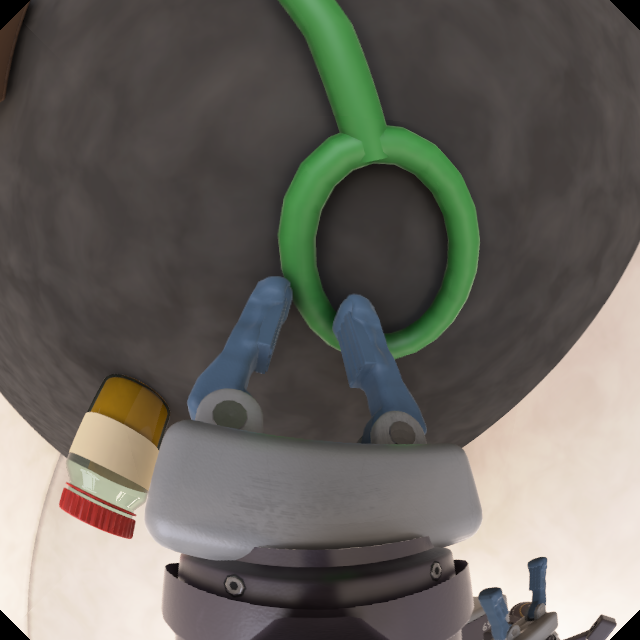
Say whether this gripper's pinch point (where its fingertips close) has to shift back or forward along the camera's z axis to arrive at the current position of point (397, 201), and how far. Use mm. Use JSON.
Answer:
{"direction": "back", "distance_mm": 18}

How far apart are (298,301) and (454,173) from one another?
3.47 inches

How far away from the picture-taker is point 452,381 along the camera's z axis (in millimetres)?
192

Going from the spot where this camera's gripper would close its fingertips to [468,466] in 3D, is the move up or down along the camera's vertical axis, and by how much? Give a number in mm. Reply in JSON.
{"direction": "down", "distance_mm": 43}

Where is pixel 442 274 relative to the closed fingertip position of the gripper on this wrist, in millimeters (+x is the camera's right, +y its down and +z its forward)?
(69, -18, 6)

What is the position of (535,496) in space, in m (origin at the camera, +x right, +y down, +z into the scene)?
(1.225, 1.003, 0.864)

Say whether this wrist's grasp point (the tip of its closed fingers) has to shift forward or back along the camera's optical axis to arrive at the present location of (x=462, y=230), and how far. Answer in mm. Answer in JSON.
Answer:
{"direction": "back", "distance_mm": 27}

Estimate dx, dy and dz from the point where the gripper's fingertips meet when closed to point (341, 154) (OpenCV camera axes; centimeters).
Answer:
(1.1, -5.1, -4.5)

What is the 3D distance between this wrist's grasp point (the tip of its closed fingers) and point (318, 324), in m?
0.010

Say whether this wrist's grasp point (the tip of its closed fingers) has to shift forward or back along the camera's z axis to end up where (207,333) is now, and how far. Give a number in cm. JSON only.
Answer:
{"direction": "forward", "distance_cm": 2.8}

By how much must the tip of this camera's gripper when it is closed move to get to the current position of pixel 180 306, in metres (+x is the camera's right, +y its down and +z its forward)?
(-0.079, -0.001, 0.014)

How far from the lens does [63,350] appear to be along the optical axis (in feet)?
0.532

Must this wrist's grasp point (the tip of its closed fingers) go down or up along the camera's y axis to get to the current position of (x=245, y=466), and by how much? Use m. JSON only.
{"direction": "down", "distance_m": 0.032}

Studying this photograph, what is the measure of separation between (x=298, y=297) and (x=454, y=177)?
0.278 feet

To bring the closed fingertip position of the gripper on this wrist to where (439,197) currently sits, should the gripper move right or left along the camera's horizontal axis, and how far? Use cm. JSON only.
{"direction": "right", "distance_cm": 5.2}

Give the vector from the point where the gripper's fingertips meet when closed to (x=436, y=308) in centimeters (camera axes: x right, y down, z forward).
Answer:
(6.5, 0.0, 0.6)

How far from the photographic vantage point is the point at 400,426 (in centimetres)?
7.2

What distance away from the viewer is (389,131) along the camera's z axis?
0.240 feet

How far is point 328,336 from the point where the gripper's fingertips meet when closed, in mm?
20

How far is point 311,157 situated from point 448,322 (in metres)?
0.105
